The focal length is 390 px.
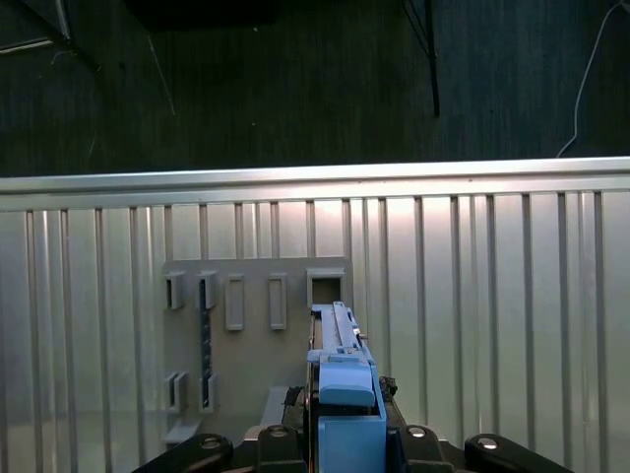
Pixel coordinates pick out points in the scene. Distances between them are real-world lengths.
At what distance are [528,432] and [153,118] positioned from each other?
4.175ft

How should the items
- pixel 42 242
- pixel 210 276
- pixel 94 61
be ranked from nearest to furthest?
pixel 210 276, pixel 42 242, pixel 94 61

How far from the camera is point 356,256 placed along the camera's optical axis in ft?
1.406

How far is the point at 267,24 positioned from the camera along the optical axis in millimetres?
1240

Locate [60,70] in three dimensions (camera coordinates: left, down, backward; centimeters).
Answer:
(82.9, -55.4, -125.3)

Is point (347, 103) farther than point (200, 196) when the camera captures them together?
Yes

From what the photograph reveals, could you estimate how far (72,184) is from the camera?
42.9 cm

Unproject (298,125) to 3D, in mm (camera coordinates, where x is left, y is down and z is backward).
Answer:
(52, -366, -1239)

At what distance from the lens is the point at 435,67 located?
1.142m

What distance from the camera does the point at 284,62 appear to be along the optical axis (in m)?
1.239

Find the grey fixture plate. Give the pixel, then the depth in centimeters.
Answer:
(245, 335), 42.1 centimeters

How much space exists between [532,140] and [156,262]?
1.239 m

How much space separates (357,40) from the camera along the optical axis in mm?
1234

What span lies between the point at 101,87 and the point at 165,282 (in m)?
1.142

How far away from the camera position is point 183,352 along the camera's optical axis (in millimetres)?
425

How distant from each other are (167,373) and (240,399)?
8.5cm

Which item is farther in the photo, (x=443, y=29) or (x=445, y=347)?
(x=443, y=29)

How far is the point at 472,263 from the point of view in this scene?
42.7 centimetres
